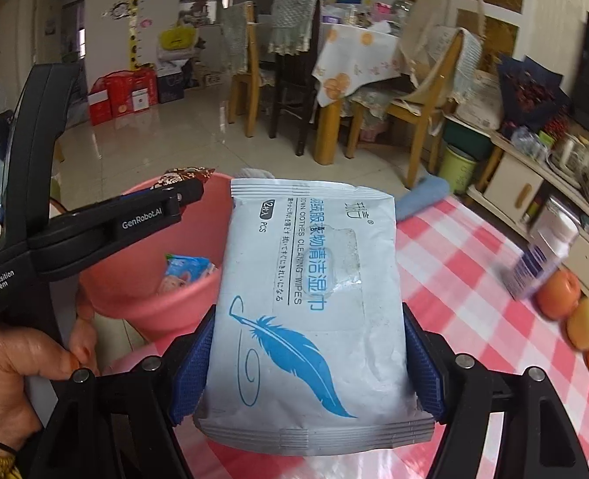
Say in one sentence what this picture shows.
The picture shows a black gripper holding a package of cleaning wipes over a table in a home-like room.
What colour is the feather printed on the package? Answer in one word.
Blue
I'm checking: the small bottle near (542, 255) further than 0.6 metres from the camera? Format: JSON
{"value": false}
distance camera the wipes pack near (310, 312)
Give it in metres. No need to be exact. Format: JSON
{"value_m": 0.10}
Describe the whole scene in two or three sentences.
A black hand-held gripper is holding up a package above a table with a checked cloth, and a person's hand is visible on the left. A round open container sits to the left, and a bottle and some fruit are on the right side of the table. Behind them is a room with a tiled floor, wooden chairs, another table and a shelf.
